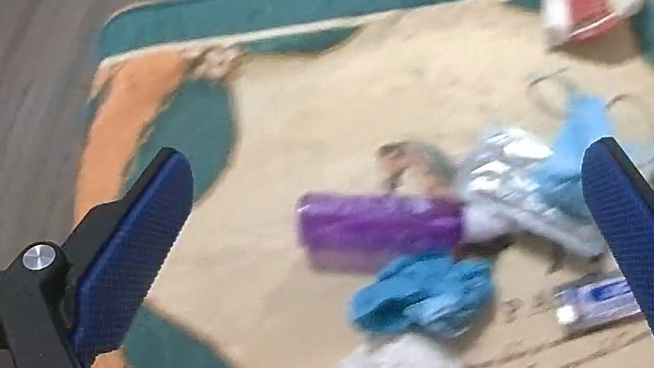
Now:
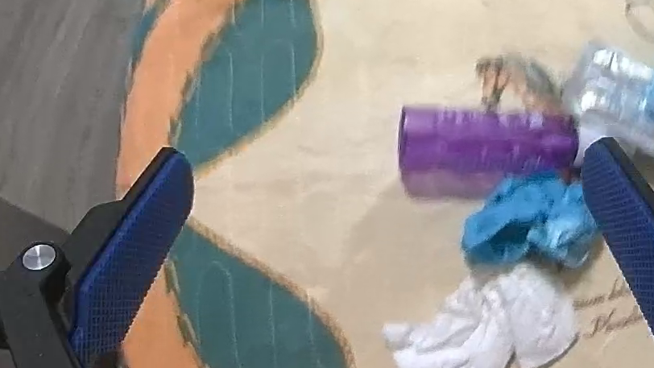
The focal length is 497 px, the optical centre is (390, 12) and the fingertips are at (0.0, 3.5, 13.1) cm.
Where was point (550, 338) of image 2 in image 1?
out of view
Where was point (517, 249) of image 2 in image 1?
[400, 321]
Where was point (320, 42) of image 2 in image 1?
[238, 130]
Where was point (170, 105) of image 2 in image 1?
[113, 185]
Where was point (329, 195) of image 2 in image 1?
[245, 268]
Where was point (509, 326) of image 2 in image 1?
out of view
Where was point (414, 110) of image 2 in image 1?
[314, 197]
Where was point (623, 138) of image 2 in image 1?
[512, 219]
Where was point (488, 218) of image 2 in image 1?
[372, 295]
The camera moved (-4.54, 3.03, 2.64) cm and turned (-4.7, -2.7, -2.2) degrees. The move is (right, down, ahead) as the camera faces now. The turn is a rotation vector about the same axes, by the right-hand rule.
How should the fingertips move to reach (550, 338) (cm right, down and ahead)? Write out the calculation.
Match in image 1: out of view, so can't triangulate
Estimated depth ≈ 17.9 cm
Right of the camera ≈ 7.2 cm
Down from the camera ≈ 14.6 cm
Offset = (right, down, depth) - fingertips = (7.2, 14.6, 17.9) - (0.0, 3.5, 13.1) = (7.2, 11.1, 4.8) cm
Is that point where the fingertips would close? no
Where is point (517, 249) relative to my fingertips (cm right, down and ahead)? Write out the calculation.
Match in image 1: (400, 321)
Lens distortion: too large to triangulate
Estimated depth ≈ 19.2 cm
Right of the camera ≈ 5.5 cm
Down from the camera ≈ 10.2 cm
Offset = (right, down, depth) - fingertips = (5.5, 10.2, 19.2) - (0.0, 3.5, 13.1) = (5.5, 6.7, 6.1) cm
Is that point where the fingertips would close? no
